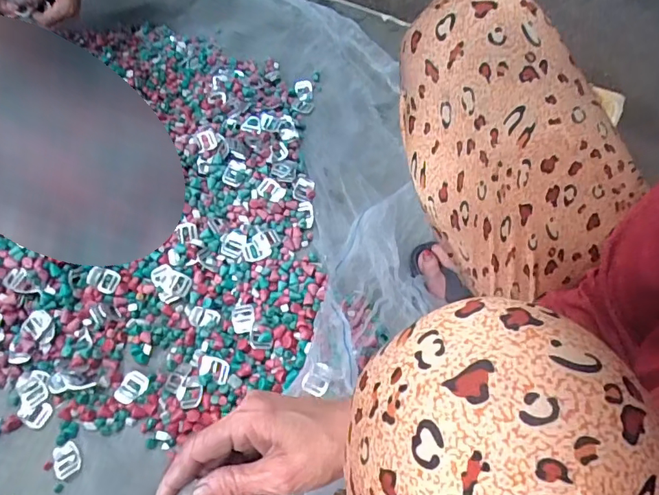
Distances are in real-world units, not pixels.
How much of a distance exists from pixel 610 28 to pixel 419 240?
0.912 metres

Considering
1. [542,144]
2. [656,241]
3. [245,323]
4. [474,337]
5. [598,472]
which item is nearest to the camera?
[598,472]

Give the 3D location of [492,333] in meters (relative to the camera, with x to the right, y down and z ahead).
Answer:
(0.056, 0.030, 0.165)

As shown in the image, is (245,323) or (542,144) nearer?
(542,144)

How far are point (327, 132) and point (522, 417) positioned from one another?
700mm

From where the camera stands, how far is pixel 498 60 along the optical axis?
305 mm

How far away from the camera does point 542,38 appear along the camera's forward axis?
308 millimetres

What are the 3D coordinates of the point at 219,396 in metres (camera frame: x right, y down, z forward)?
(-0.130, 0.176, 0.568)

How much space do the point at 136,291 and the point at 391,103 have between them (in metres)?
0.517

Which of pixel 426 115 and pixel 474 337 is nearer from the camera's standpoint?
pixel 474 337

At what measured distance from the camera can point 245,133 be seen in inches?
29.51

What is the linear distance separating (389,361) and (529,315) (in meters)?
0.053

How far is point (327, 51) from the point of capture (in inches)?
34.18

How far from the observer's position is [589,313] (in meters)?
0.324

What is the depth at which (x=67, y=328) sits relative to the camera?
2.016ft

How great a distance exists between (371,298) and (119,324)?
330mm

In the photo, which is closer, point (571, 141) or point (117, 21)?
point (571, 141)

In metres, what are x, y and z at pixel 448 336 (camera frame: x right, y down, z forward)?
(0.043, 0.032, 0.172)

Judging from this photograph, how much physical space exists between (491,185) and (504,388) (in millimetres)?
216

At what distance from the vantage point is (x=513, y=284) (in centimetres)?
37.2

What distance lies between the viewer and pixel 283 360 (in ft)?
1.945

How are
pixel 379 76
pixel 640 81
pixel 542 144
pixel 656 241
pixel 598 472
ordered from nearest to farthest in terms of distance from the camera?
1. pixel 598 472
2. pixel 656 241
3. pixel 542 144
4. pixel 379 76
5. pixel 640 81

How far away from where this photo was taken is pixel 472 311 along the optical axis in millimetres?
179
